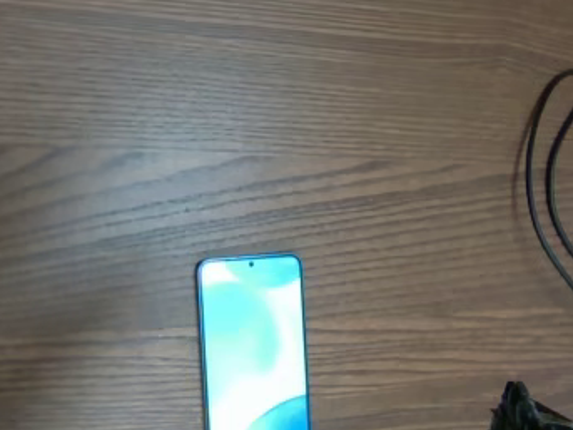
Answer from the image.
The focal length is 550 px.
Prompt: For the phone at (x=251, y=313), what's the left/right correction for the gripper?
Response: right 0.3 inches

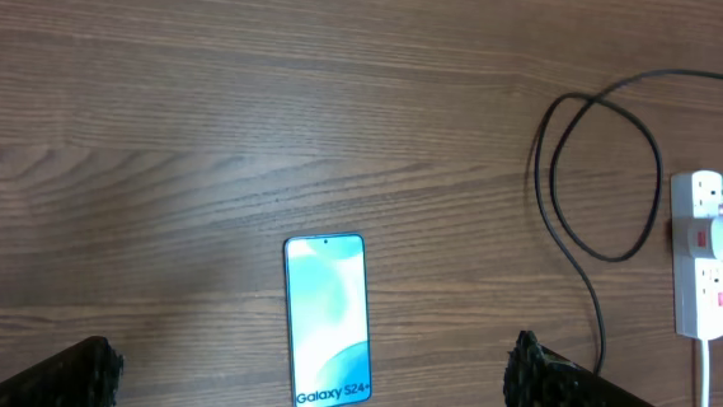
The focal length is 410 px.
Prompt: For the phone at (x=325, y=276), what's the left/right correction for the gripper?
Response: right 0.3 inches

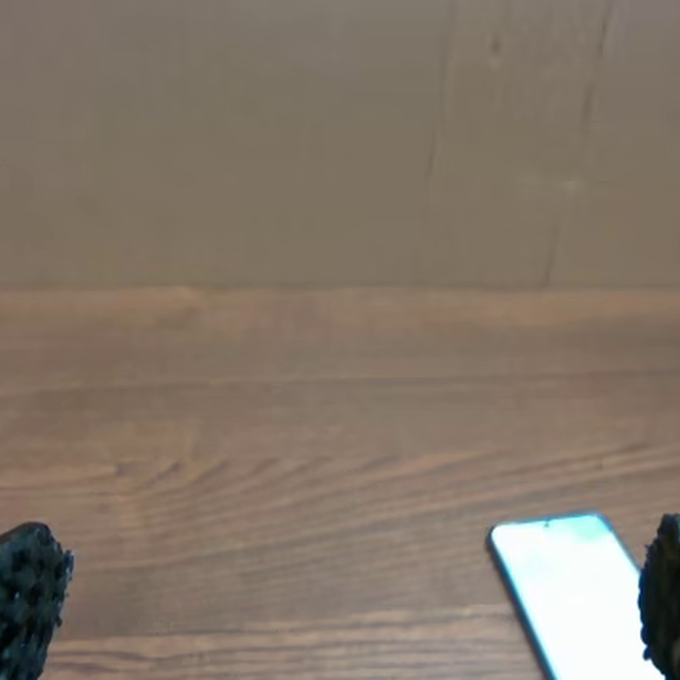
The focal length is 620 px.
Prompt: For the phone, what's the left/right correction for the gripper?
Response: right 4.6 inches

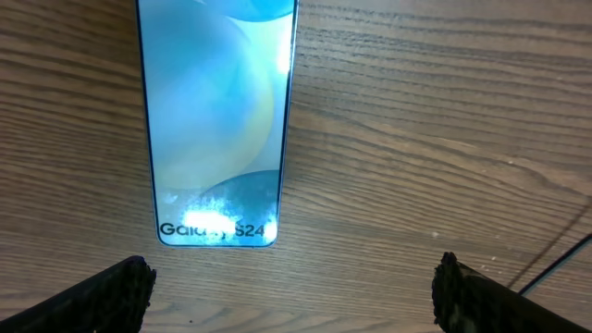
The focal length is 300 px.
Prompt: For the phone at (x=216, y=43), what's the left/right correction for the gripper?
Response: left 1.5 inches

